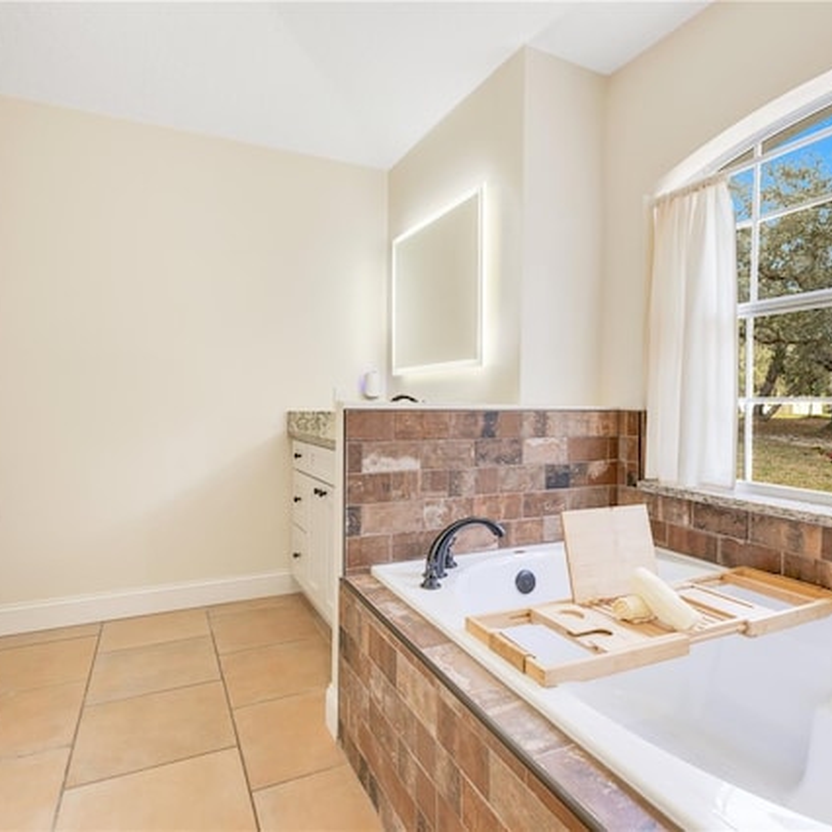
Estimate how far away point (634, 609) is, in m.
1.350
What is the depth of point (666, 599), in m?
1.331
